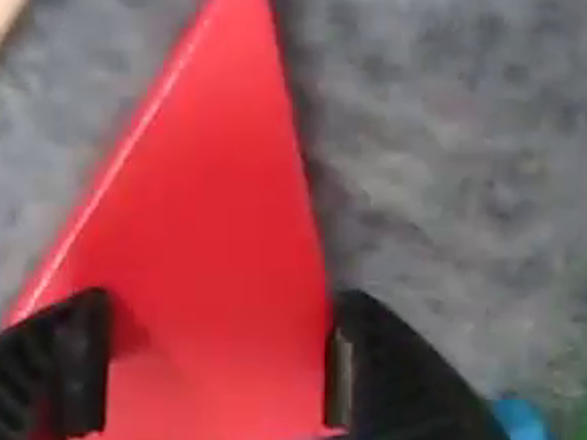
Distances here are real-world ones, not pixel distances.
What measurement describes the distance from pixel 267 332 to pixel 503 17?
0.048 meters

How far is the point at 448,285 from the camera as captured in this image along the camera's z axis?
126mm

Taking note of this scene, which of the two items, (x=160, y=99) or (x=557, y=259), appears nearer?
(x=160, y=99)

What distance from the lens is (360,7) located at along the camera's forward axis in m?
0.107

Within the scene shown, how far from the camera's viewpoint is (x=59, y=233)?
11.7cm

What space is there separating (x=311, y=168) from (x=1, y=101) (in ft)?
0.131

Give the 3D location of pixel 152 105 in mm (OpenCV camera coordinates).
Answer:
(-16, -13, 103)

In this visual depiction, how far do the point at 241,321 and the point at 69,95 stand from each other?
3.6 cm

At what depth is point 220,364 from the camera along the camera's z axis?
121 millimetres

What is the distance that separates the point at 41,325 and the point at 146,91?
31 millimetres

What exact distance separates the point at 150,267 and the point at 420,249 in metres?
0.036

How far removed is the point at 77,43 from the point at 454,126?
0.156 feet

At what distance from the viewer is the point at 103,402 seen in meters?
0.112

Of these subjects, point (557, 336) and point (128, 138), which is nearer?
point (128, 138)

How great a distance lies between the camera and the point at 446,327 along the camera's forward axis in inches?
5.10

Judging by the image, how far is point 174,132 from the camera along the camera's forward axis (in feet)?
0.342

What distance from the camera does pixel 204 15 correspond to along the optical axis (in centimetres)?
10.0

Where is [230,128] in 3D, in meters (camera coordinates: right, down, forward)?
(-0.007, -0.011, 0.104)

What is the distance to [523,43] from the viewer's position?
0.365ft

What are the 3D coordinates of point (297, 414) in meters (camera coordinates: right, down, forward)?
(0.000, 0.026, 0.126)

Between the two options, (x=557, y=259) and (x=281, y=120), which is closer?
(x=281, y=120)
